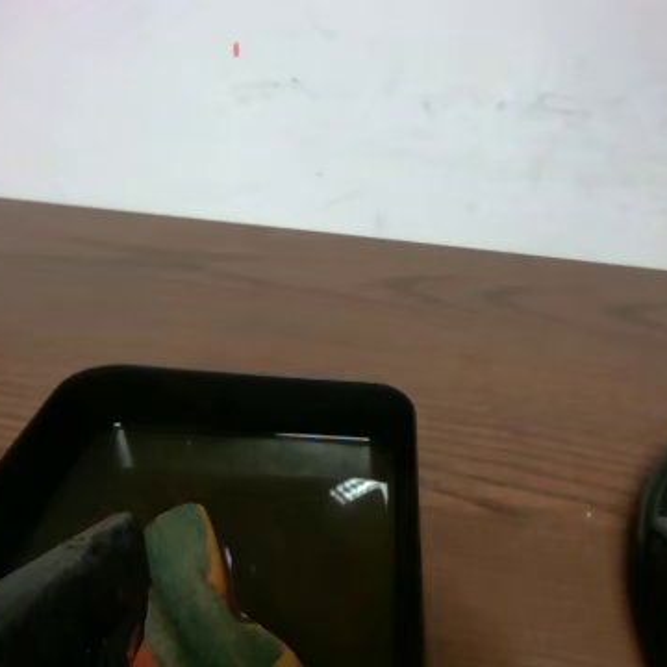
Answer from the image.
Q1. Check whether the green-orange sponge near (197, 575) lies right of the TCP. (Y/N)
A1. N

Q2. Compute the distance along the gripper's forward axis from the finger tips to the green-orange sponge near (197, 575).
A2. 0.100 m along the approach axis.

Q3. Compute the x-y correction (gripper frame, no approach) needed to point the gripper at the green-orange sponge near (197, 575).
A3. Move the gripper 0.077 m left and 0.117 m down.

